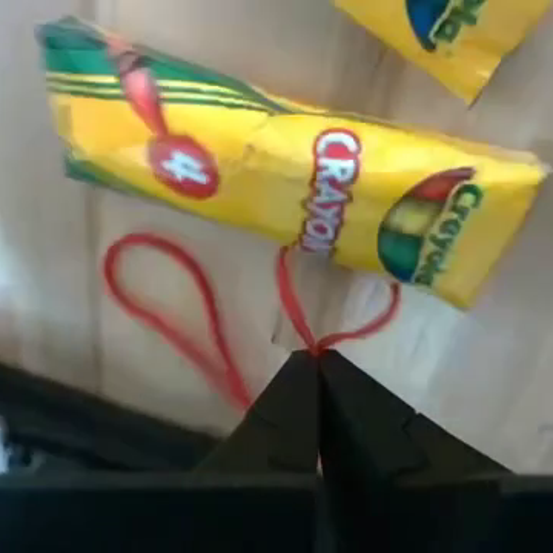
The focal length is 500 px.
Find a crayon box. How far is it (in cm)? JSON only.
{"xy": [291, 175], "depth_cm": 8.7}
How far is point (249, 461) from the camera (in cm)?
6.0
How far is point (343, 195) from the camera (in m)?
0.09
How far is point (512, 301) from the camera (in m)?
0.11
